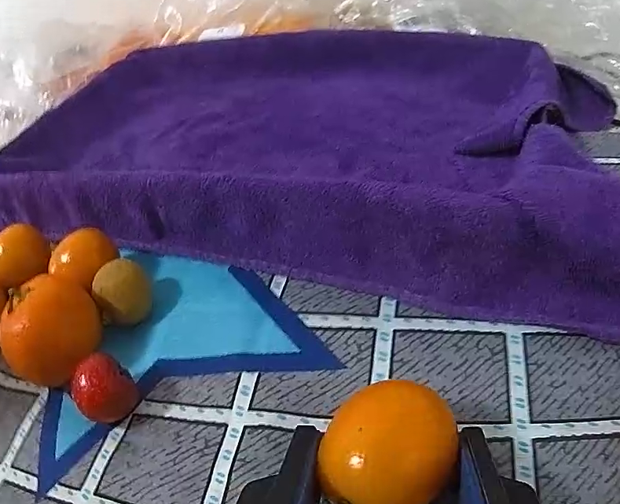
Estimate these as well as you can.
Measured from the camera, the closer of the point at [5, 213] and the point at [60, 334] is the point at [60, 334].
The point at [294, 494] is at a depth of 3 inches.
The direct distance between the point at [60, 334] and the point at [152, 120] works out to 9 inches.
In camera coordinates, the point at [251, 234] has a depth of 7 inches.
The depth of the point at [188, 500] is 5 inches.
The point at [355, 485] appears at a camera distance of 4 inches.
Along the camera's viewing axis, the point at [152, 120] is 13 inches out.
distance from the point at [251, 234] to the point at [188, 500] is roughly 4 inches
